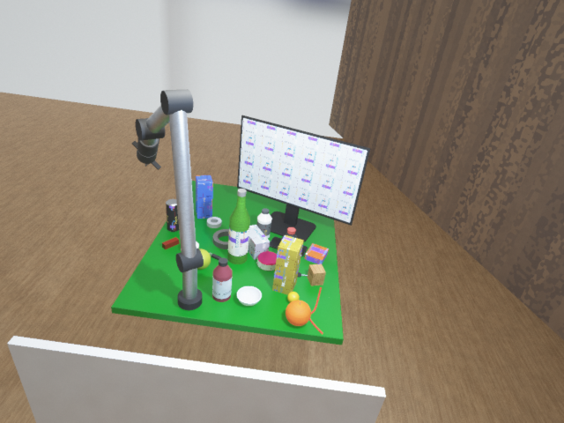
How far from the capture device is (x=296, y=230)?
1.70m

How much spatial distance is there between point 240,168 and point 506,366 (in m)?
2.06

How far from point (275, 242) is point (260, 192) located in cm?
25.2

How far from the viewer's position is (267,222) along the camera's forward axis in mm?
1595

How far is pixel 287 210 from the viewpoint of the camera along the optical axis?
1.71 meters

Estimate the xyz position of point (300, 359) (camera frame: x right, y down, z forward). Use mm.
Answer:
(111, 863, 2245)

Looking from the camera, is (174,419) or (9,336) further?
(9,336)

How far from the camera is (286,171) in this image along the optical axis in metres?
1.61

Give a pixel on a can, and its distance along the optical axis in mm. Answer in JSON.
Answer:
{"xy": [267, 261], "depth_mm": 1452}

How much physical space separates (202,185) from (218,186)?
14.40 inches

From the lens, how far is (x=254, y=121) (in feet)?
5.17

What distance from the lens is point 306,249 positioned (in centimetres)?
159.1

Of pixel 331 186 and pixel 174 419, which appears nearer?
pixel 174 419

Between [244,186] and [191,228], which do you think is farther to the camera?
[244,186]

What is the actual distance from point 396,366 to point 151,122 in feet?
6.50

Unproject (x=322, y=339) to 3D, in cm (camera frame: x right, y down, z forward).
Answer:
(13.0, 40.8, 122.2)

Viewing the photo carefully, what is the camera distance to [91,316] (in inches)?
91.92

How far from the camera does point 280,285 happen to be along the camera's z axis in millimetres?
1345

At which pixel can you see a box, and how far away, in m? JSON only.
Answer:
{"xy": [256, 241], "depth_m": 1.483}
